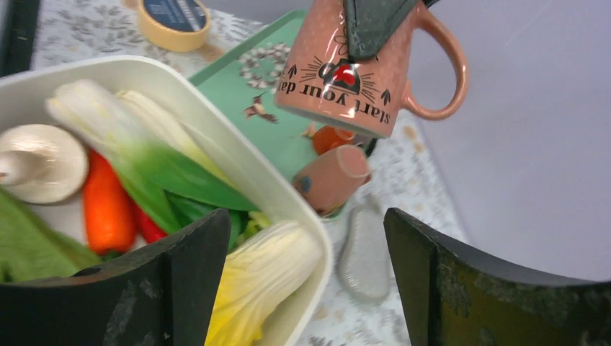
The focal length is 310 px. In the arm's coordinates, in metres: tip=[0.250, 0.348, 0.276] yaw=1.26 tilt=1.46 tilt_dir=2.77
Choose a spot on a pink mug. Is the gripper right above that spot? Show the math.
Pink mug: pixel (351, 94)
Going straight down, the gripper lands at: (202, 307)
Gap right in the image ~ 0.004 m
Gap up in the image ~ 0.045 m
Image right, in the arm's axes = (cos(yaw), sin(yaw)) = (cos(1.26), sin(1.26)) = (0.306, 0.952)
Image up, in the arm's axes = (-sin(yaw), cos(yaw)) = (-0.952, 0.306)
Move = gap right * image right + gap up * image up = 0.004 * (0.306, 0.952) + 0.045 * (-0.952, 0.306) = (-0.042, 0.018) m
New position = tip + move = (0.250, 0.348) + (-0.042, 0.018) = (0.208, 0.366) m
Length of the move = sqrt((-0.042)**2 + 0.018**2) = 0.046 m
Lined up (within 0.02 m)? 0.046 >= 0.02, so no
